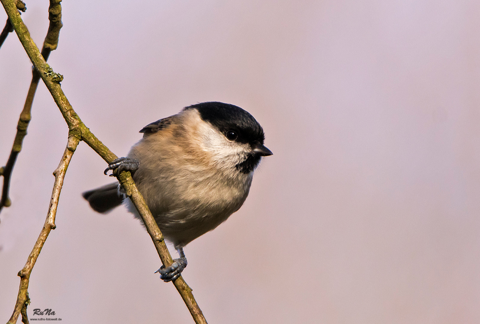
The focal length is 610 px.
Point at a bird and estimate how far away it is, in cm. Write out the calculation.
Location: (188, 172)
Edges: (135, 216), (253, 118)
Size in pixels = √((253 − 135)² + (216 − 118)²) = 153 px
Real size ≈ 5.8 cm
Distance = focal length × real size / size in pixels = 610 × 5.8 / 153 = 23.1 cm
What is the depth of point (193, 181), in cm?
22.2
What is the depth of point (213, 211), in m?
0.228
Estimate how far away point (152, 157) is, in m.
0.227
